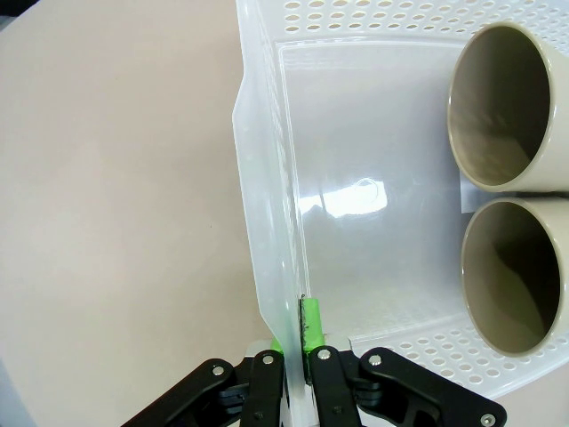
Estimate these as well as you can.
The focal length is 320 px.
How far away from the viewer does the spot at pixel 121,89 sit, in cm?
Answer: 21.5 centimeters
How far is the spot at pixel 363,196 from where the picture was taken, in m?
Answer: 0.195 meters
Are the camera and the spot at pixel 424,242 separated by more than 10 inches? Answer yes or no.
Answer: no
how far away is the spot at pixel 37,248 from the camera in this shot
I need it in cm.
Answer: 25.2 centimeters
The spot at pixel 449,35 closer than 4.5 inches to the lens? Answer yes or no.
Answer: no
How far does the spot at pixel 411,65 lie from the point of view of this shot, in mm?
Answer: 179 millimeters
